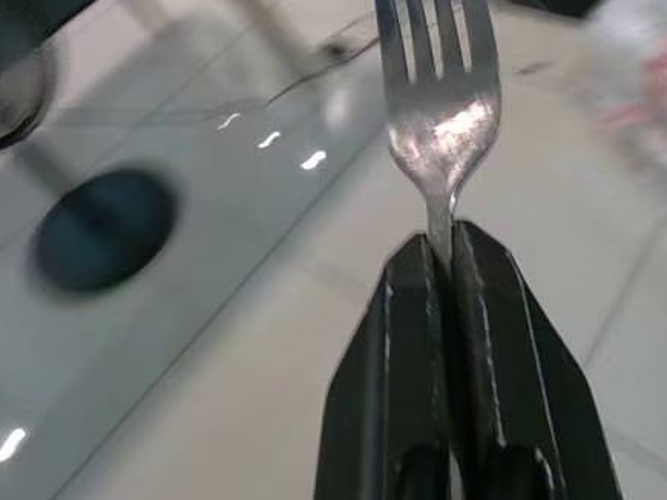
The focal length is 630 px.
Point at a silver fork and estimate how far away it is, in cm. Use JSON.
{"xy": [442, 112], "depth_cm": 11.9}
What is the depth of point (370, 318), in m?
0.081
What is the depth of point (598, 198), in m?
0.992
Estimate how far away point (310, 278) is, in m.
1.035
